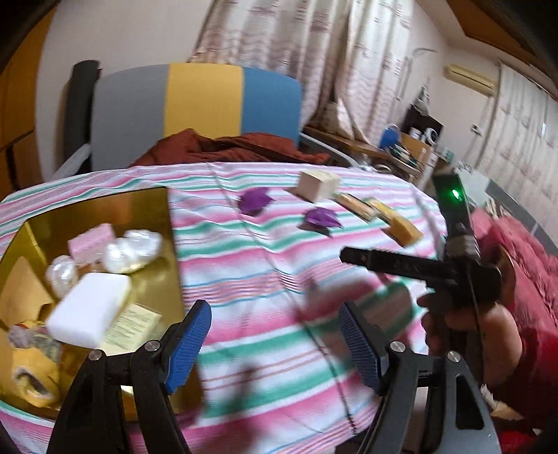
**Question:** Does the photo show a gold tray?
**Answer:** yes

**Question:** Pixel 179,280 vs pixel 332,118, which is nearer the lens?
**Answer:** pixel 179,280

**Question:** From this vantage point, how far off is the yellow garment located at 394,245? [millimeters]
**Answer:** not in the image

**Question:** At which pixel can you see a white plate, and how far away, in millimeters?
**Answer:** not found

**Question:** Could you tell me how far apart pixel 390,365 and pixel 323,126 really are? [millimeters]
**Answer:** ~1579mm

